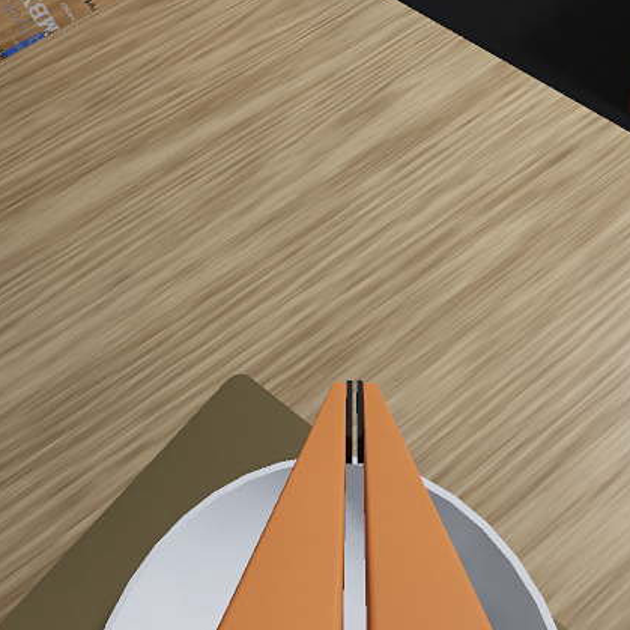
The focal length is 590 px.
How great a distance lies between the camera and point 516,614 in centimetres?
22.3

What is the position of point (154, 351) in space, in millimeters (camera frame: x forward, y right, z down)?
(363, -96, 21)

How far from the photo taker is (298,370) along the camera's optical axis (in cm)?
33.3

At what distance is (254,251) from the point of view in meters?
0.39

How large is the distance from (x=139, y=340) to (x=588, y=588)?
0.888 ft

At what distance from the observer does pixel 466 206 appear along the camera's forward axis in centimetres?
36.5

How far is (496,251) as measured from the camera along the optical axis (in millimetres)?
343

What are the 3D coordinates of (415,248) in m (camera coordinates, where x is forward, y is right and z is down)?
(0.357, 0.061, -0.040)

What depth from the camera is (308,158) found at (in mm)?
419

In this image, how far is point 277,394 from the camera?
329 millimetres

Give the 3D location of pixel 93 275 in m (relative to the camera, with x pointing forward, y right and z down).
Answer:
(0.407, -0.149, -0.027)

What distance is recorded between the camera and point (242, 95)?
0.47 meters

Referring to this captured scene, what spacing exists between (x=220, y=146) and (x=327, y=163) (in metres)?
0.09

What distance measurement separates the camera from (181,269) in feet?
1.28
